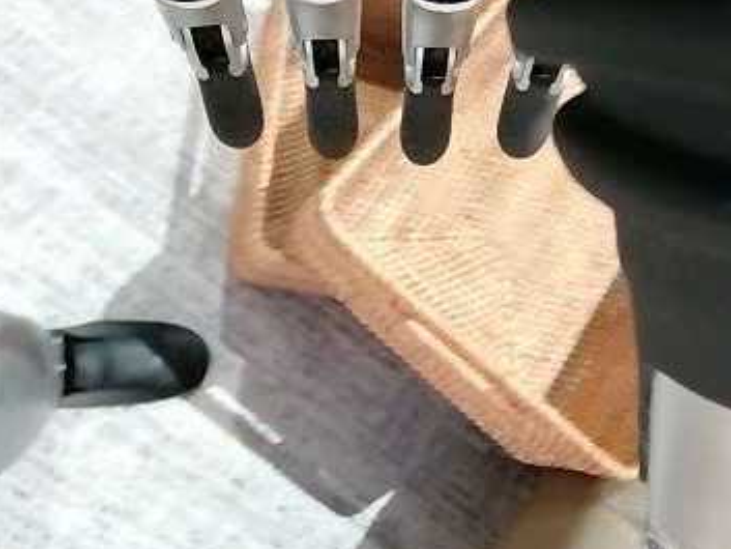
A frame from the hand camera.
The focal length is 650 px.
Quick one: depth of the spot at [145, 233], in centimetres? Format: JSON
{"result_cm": 55.3}
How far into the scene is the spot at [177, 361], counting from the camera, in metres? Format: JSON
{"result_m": 0.525}
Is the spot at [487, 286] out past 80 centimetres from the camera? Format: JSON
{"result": false}
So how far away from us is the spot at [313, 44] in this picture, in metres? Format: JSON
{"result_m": 0.155}
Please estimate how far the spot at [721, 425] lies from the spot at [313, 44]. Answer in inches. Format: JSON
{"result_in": 4.9}
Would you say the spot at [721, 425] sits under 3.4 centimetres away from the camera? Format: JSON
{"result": false}
